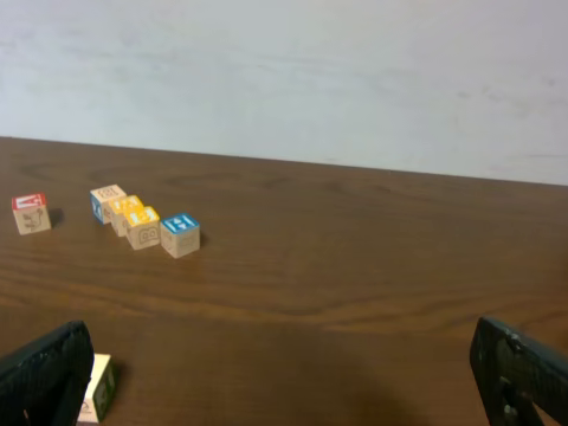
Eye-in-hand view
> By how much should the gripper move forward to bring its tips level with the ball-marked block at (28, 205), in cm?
28.4 centimeters
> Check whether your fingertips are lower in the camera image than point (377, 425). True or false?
False
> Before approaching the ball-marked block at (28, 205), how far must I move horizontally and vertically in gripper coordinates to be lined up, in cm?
25.2 centimeters to the left, then 8.5 centimeters down
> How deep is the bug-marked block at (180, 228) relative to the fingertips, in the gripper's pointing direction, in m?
0.263 meters
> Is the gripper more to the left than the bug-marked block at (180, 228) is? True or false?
False
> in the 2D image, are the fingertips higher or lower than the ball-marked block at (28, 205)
Lower
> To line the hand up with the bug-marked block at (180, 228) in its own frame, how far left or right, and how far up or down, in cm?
9.3 centimeters to the left, then 10.1 centimeters down
